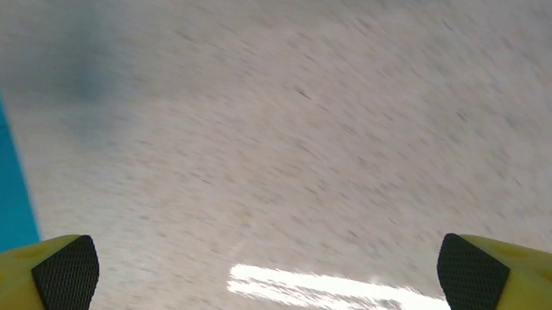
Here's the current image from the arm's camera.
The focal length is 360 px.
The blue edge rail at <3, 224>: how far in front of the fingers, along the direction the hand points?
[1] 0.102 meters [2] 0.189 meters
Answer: [1]
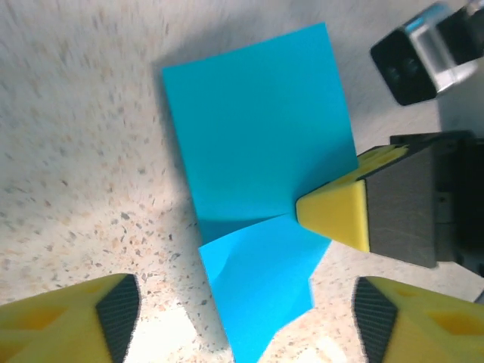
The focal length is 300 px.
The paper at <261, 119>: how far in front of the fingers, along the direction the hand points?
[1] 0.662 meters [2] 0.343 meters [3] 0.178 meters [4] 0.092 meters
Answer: [4]
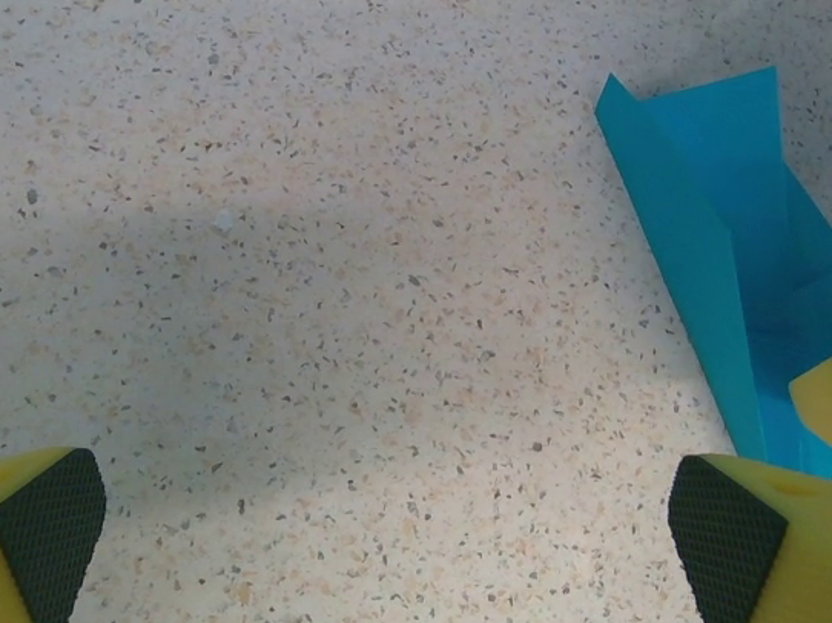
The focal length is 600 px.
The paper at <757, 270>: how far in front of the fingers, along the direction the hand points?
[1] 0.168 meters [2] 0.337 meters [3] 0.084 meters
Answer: [1]
